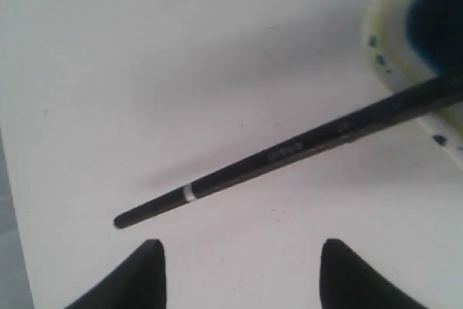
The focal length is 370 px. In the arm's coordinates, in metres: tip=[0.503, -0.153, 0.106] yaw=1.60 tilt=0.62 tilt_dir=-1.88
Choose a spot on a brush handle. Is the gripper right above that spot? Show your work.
Brush handle: pixel (451, 88)
Where the gripper would land: (334, 206)
Error right in the image ≈ 0.048 m
Error up in the image ≈ 0.057 m
Image right, in the arm's axes = (cos(yaw), sin(yaw)) = (cos(1.60), sin(1.60)) = (-0.029, 1.000)
Image up, in the arm's axes = (-sin(yaw), cos(yaw)) = (-1.000, -0.029)
Move = error right · image right + error up · image up = 0.048 · (-0.029, 1.000) + 0.057 · (-1.000, -0.029) = (-0.058, 0.046) m
Goal = tip + move = (0.503, -0.153) + (-0.058, 0.046) = (0.445, -0.107) m
Distance to move = √((-0.058)² + 0.046²) = 0.074 m
Lined up (within 0.02 m)? 0.074 ≥ 0.02, so no
